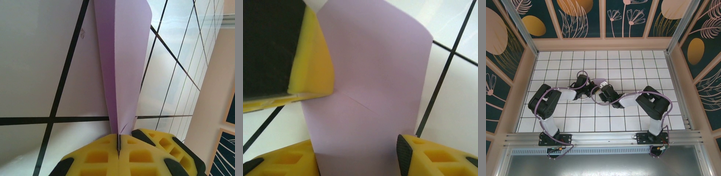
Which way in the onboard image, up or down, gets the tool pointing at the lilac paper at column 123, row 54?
up
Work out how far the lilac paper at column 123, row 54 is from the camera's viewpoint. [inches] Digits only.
4.8
